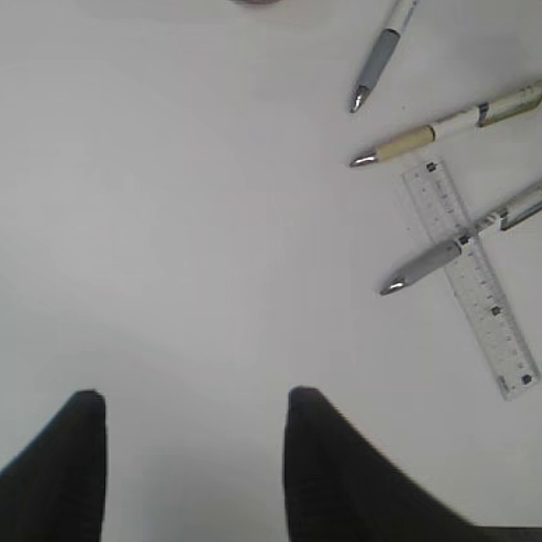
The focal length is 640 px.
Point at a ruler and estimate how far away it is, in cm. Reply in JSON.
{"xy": [438, 204], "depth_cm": 40.4}
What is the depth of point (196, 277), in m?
0.386
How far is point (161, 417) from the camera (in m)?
0.381
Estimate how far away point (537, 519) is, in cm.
40.5
